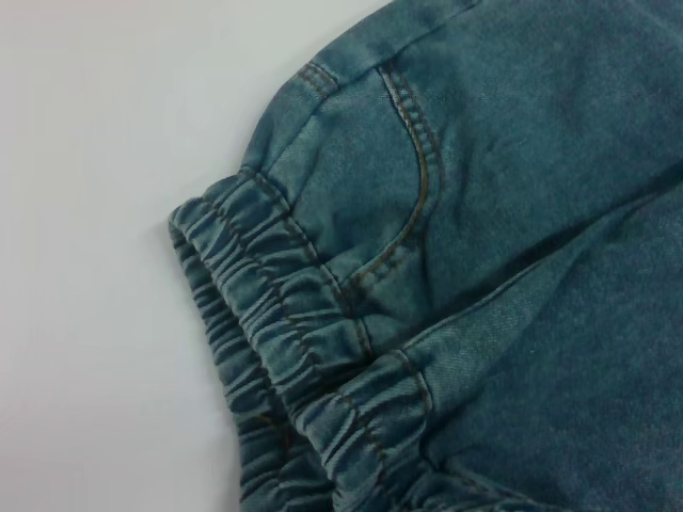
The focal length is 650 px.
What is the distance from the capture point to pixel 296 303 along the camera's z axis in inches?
9.79

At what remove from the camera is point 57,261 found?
0.274 metres

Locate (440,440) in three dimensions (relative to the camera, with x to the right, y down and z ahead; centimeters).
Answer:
(3.8, 6.6, 23.6)

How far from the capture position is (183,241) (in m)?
0.265

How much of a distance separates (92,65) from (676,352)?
276 mm

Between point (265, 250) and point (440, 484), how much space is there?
10.9 cm

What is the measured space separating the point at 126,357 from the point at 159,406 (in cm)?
2.4

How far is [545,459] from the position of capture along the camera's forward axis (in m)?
0.233

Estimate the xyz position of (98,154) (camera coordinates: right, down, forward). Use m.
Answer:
(-0.104, -0.046, 0.289)

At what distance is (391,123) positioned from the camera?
28.1 centimetres

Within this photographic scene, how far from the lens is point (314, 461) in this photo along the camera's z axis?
23.2 centimetres

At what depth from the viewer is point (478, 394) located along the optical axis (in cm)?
24.0

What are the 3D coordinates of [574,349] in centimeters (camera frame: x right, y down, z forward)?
(9.0, 3.4, 24.4)

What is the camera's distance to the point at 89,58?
1.006ft

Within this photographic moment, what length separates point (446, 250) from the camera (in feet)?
0.860

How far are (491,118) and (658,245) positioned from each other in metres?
0.085

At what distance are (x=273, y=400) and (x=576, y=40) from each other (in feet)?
0.681

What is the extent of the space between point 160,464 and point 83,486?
0.029m
